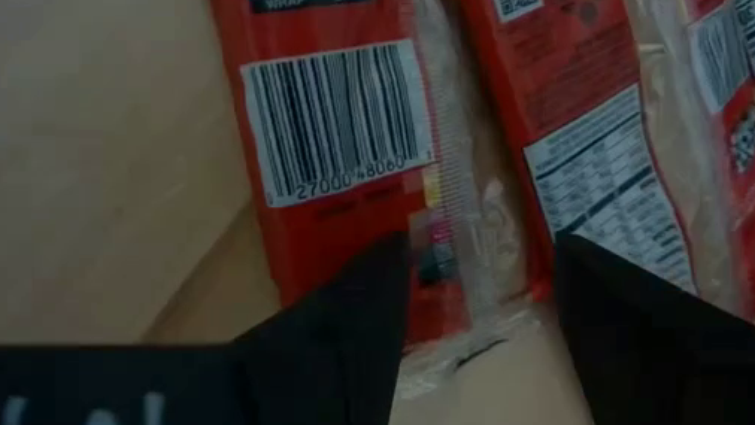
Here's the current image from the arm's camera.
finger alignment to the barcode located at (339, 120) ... 3.0 cm left, 3.2 cm up
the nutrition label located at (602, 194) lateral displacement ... 3.2 cm right
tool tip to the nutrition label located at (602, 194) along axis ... 1.9 cm
